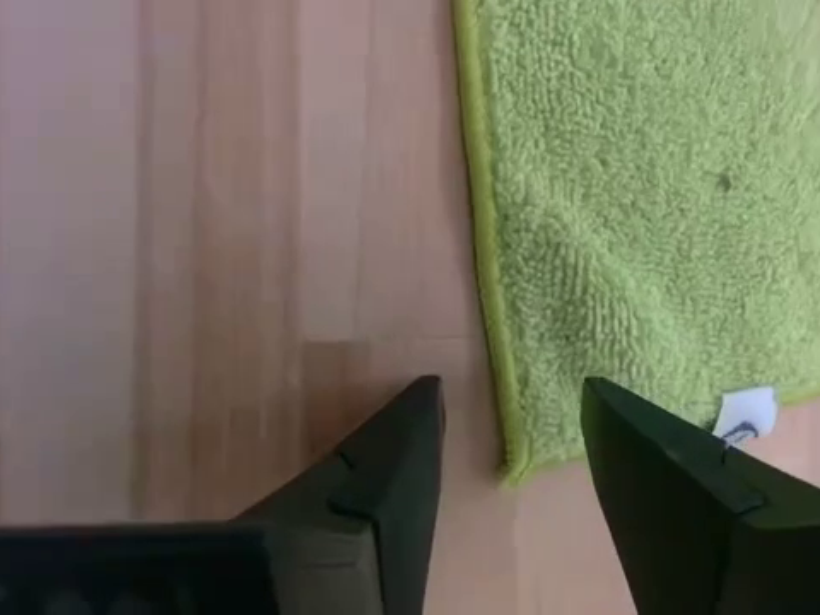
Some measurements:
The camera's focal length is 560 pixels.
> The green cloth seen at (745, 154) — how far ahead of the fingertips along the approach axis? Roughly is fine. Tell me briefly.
5 centimetres or so.
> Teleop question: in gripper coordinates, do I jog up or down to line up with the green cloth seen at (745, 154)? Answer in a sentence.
You'd move up.
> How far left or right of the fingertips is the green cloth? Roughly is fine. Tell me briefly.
6 centimetres right or so.
